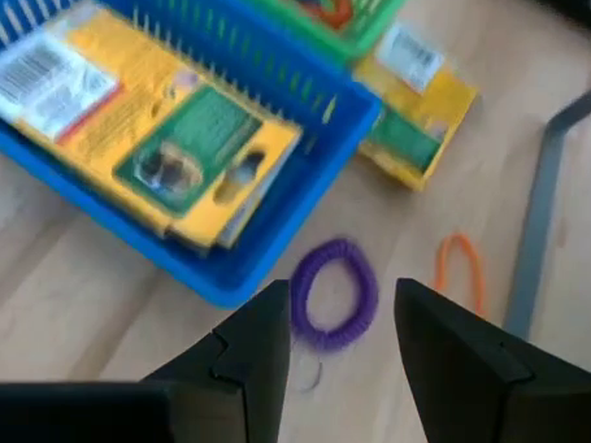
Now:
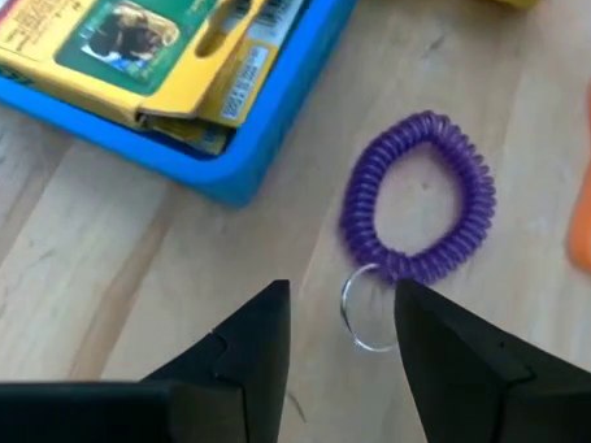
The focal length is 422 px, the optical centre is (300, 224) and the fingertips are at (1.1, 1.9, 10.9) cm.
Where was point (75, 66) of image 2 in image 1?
[127, 186]
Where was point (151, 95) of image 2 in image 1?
[179, 220]
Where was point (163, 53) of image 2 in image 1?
[189, 191]
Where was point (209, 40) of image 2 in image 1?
[223, 189]
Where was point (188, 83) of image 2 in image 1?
[207, 220]
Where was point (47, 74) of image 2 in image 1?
[106, 185]
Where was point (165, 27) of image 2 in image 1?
[193, 171]
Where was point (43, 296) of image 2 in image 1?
[46, 325]
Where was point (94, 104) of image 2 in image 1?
[137, 215]
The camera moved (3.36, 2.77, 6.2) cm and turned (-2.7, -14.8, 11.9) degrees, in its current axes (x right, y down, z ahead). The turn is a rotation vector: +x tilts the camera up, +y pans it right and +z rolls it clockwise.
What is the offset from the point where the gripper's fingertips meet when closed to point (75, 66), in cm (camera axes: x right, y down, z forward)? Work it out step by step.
Same point in image 1: (127, 186)
Lens distortion: small
With the camera's turn undone = (127, 186) rotated by (2.7, 14.8, -11.9) degrees = (238, 193)
Disparity in x = 238 − 75 = 163 px
Pixels from centre = 238 − 300 = -62 px
Depth = (focal length × move right − pixels from centre × move ahead) / disparity = (422 × 3.36 − (-62) × 6.2) / 163 = (1417.92 − (-384.4)) / 163 = 1802.32 / 163 = 11.1 cm
Right of the camera = (x − centre x) × depth / focal length = (75 − 300) × 11.1 / 422 = -5.9 cm
Down from the camera = (y − centre y) × depth / focal length = (66 − 224) × 11.1 / 422 = -4.2 cm
Offset = (right, down, depth) − fingertips = (-5.9, -4.2, 11.1) − (1.1, 1.9, 10.9) = (-7.0, -6.1, 0.2) cm
If I closed now, would that point be between the fingertips? no
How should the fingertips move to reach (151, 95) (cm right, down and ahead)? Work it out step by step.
Same point in image 1: (179, 220)
Lens distortion: small
With the camera's turn undone = (179, 220) rotated by (2.7, 14.8, -11.9) degrees = (290, 214)
Disparity in x = 290 − 151 = 139 px
Pixels from centre = 290 − 300 = -10 px
Depth = (focal length × move right − pixels from centre × move ahead) / disparity = (422 × 3.36 − (-10) × 6.2) / 139 = (1417.92 − (-62)) / 139 = 1479.92 / 139 = 10.6 cm
Right of the camera = (x − centre x) × depth / focal length = (151 − 300) × 10.6 / 422 = -3.7 cm
Down from the camera = (y − centre y) × depth / focal length = (95 − 224) × 10.6 / 422 = -3.2 cm
Offset = (right, down, depth) − fingertips = (-3.7, -3.2, 10.6) − (1.1, 1.9, 10.9) = (-4.8, -5.1, -0.3) cm
If I closed now, would that point be between the fingertips? no
